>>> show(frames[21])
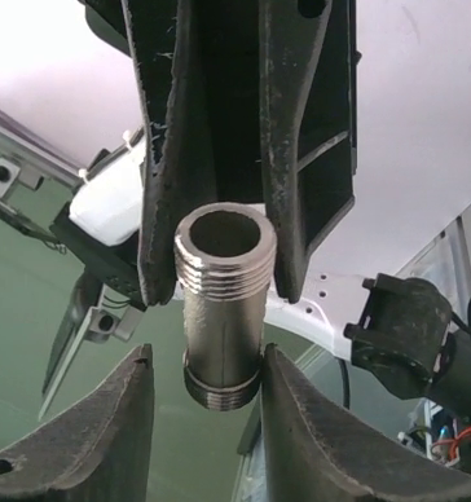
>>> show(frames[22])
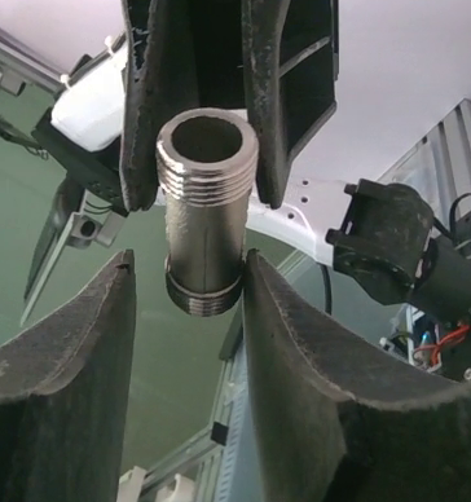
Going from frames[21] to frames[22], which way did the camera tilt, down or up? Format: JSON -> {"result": "down"}
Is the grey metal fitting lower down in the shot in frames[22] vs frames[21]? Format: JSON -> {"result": "no"}
